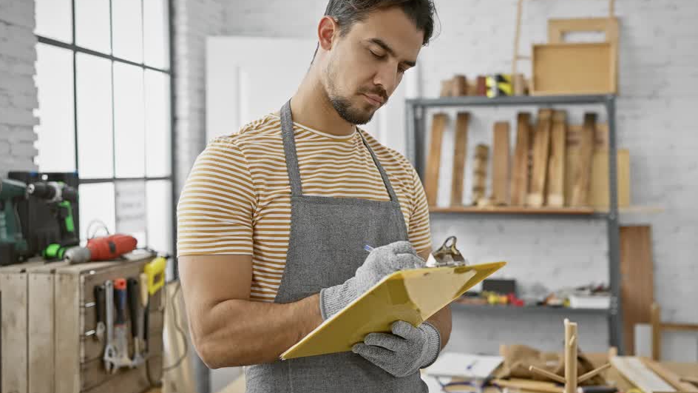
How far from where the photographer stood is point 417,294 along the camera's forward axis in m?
1.24

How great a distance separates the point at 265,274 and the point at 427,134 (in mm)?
3594

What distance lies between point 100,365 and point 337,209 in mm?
1528

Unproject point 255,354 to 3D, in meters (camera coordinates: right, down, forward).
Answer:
(-0.17, 0.28, 1.35)

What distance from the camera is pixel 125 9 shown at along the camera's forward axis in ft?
13.8

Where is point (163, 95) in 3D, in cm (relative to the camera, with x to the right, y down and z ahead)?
(-112, -61, 461)

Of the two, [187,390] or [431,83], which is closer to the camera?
[187,390]

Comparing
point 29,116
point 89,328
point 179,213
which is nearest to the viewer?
point 179,213

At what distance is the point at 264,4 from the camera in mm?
5114

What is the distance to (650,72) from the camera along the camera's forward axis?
4629 mm

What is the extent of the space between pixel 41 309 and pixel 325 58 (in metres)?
1.54

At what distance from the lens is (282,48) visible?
4.60 m

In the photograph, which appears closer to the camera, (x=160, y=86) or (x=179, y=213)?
(x=179, y=213)

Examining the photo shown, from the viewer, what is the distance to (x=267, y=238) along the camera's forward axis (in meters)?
1.45

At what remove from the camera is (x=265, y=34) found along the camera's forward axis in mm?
5115

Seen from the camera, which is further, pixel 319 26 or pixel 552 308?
pixel 552 308

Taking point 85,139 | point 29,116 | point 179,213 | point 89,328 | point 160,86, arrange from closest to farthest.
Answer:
point 179,213, point 89,328, point 29,116, point 85,139, point 160,86

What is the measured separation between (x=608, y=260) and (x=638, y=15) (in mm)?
1549

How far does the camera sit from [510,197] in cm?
471

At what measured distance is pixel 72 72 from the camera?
3603 mm

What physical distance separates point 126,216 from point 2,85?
4.36ft

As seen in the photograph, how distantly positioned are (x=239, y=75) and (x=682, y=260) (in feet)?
9.82

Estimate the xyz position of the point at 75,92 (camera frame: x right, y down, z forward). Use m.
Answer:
(-1.29, -0.49, 3.63)
